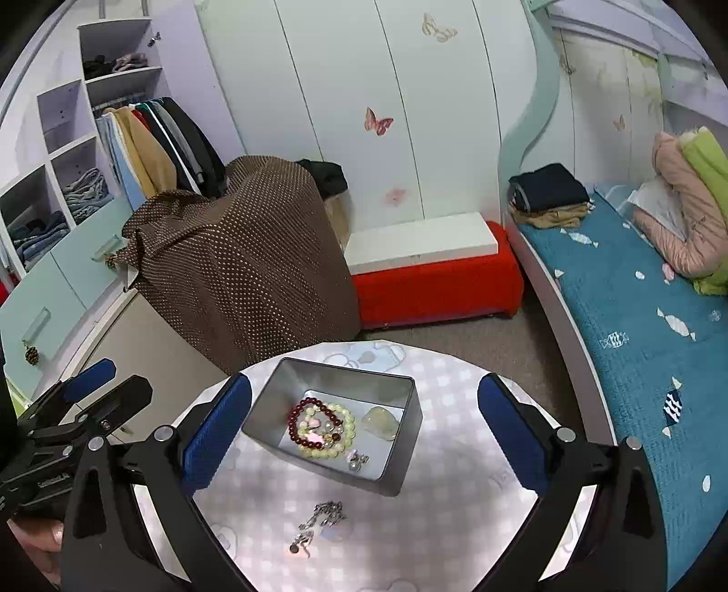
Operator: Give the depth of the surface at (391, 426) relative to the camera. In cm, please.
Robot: 25.3 cm
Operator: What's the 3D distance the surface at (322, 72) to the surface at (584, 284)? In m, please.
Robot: 1.231 m
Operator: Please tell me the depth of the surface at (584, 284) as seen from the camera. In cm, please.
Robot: 64.4 cm
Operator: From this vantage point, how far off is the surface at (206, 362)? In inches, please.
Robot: 37.3 in
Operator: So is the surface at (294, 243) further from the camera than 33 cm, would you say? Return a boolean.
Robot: True
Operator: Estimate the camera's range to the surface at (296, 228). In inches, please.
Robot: 31.0 in
